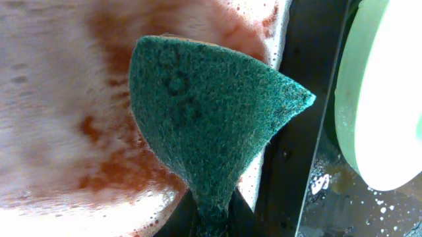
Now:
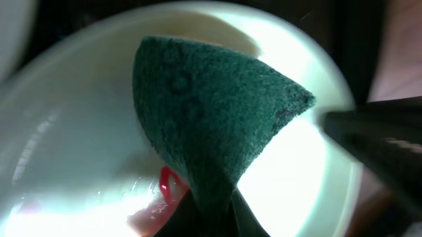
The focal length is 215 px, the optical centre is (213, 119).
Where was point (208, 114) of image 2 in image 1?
moved
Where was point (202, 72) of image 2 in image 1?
moved
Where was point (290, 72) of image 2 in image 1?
out of view
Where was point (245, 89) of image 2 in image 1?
moved
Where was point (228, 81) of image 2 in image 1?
moved
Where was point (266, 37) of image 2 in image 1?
out of view
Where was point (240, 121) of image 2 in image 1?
moved
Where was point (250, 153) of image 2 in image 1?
moved
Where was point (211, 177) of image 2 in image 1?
moved
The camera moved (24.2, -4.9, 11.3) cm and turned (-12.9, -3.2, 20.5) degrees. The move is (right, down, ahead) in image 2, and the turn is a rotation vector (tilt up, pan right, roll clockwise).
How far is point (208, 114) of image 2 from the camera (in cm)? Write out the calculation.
Match in image 1: it moved, so can't triangulate
Depth ~ 7.3 cm
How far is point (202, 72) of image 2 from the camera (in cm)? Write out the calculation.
Match in image 1: it moved, so can't triangulate
Depth ~ 7.5 cm
